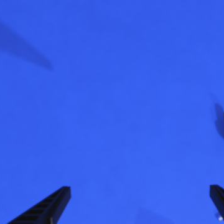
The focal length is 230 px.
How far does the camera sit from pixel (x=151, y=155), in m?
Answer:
Approximately 0.279 metres
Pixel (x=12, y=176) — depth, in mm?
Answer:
Approximately 253 millimetres
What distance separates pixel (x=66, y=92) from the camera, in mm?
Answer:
Approximately 297 millimetres
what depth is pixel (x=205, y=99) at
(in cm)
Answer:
Approximately 32.0 centimetres
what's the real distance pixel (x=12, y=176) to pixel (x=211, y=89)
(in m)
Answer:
Approximately 0.283 metres
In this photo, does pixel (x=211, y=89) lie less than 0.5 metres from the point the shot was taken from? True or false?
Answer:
True
